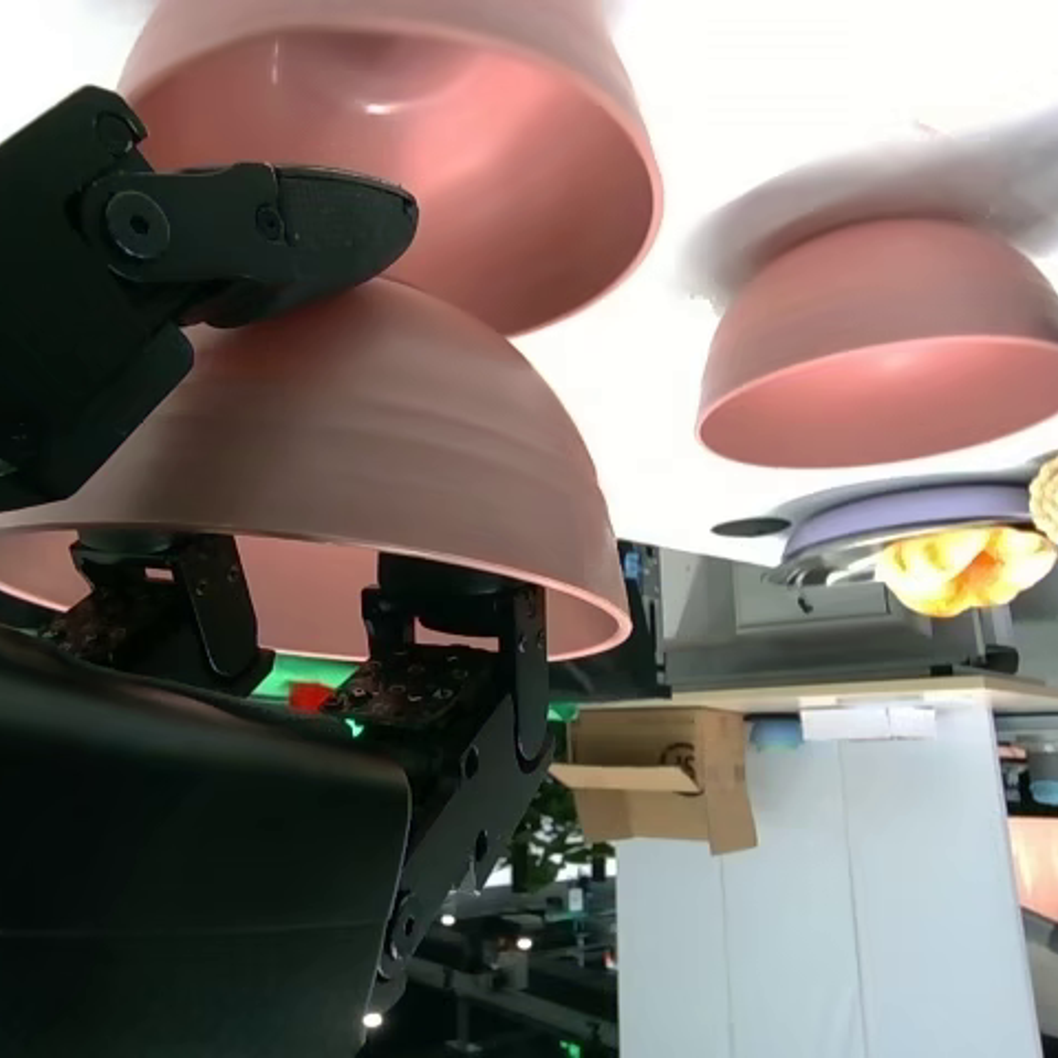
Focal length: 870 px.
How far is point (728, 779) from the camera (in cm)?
190.7
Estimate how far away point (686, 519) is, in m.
0.613
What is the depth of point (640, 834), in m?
2.047
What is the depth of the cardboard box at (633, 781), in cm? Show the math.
Physical span ≈ 40.2 cm
Endpoints: (560, 781), (743, 781)
Span in the image = 743 − 560 = 183 px
Depth = focal length × physical span / span in the image = 870 × 40.2 / 183 = 191.1 cm
